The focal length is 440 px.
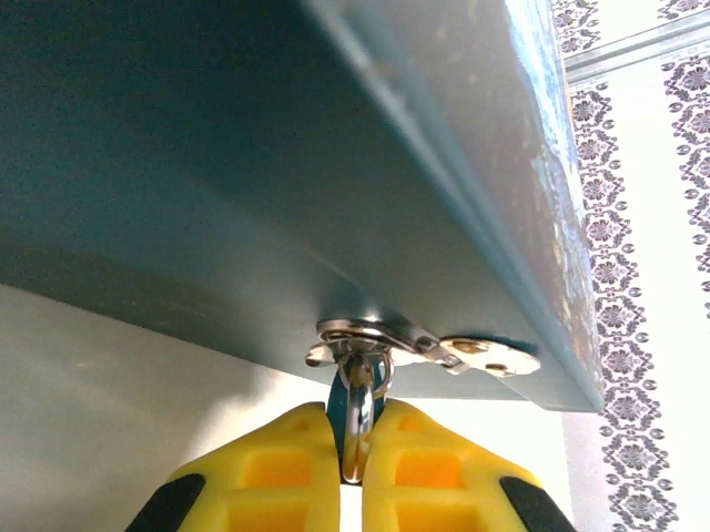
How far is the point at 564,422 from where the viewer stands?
0.592m

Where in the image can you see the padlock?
(357, 405)

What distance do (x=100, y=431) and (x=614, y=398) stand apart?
64.5 centimetres

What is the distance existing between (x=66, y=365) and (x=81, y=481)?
2.0cm

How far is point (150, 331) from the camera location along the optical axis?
9.2 centimetres

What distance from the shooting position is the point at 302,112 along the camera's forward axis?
0.108 feet

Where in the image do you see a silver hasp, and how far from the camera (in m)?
[383,336], 0.076 m

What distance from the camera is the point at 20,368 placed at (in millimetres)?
69

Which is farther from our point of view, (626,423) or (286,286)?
(626,423)

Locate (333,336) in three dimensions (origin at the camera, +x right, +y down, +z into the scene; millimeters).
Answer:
(-3, 12, 77)

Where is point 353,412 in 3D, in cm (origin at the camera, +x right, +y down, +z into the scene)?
(0.1, 2.5, 7.5)

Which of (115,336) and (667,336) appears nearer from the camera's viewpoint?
(115,336)

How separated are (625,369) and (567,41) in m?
0.449

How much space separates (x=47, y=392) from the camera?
0.239 feet

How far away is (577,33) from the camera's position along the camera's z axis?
57.8 cm

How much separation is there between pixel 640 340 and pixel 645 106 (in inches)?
12.59

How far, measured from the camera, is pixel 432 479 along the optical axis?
0.236ft

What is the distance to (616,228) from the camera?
1.952ft
